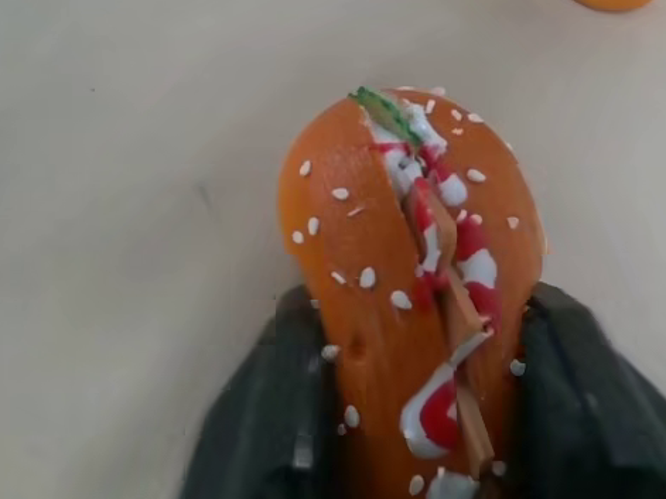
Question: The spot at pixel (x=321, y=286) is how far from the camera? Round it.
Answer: Roughly 8 cm.

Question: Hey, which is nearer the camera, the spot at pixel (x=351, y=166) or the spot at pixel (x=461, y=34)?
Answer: Pretty sure it's the spot at pixel (x=351, y=166).

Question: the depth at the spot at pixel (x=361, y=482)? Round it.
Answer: It's roughly 7 cm from the lens.

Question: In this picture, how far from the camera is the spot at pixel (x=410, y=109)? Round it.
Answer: 9 cm.

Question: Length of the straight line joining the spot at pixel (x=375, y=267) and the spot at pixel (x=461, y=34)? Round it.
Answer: Around 9 cm.

